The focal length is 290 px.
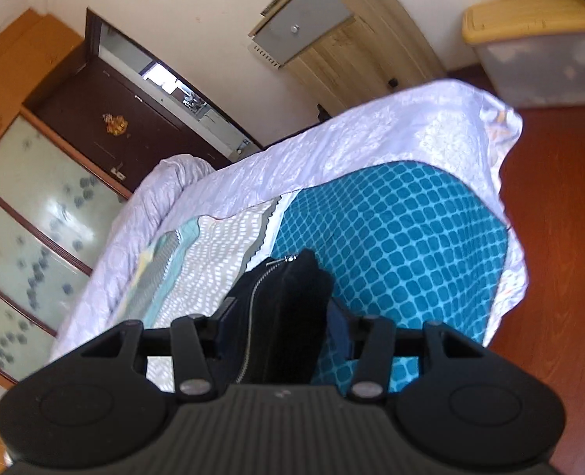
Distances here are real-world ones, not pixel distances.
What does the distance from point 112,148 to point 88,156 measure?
287 mm

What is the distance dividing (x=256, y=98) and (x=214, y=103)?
1.445ft

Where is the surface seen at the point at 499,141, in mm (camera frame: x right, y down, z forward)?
(289, -132, 314)

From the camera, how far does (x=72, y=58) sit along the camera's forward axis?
68.02 inches

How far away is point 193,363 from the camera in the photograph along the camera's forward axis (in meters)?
0.065

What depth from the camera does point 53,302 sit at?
5.508 feet

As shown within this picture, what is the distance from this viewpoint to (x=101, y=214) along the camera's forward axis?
6.324 ft

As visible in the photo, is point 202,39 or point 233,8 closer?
point 233,8

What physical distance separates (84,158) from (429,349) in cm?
254.2

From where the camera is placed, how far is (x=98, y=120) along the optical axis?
209.8 cm

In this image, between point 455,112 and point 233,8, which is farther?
point 233,8

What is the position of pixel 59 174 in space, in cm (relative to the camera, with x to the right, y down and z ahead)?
(-183.2, -49.9, 172.3)

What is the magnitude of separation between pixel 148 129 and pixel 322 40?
216.8cm

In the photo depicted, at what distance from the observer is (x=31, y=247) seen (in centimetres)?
157.9

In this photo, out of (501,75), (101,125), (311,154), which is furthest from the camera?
(101,125)

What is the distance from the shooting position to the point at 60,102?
181.4 centimetres

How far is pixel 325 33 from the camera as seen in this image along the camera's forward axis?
0.826 metres
